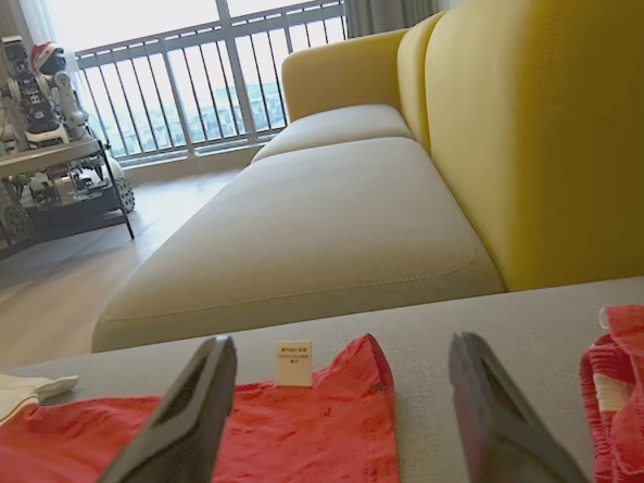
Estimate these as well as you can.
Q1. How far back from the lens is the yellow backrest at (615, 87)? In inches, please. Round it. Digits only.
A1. 22

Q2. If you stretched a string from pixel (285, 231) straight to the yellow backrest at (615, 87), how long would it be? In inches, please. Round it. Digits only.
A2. 19

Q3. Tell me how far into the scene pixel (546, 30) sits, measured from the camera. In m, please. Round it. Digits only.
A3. 0.58

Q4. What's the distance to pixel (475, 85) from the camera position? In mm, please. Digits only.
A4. 852

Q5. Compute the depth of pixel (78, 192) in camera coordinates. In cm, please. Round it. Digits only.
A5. 310

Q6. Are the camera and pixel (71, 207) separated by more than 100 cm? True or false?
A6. true

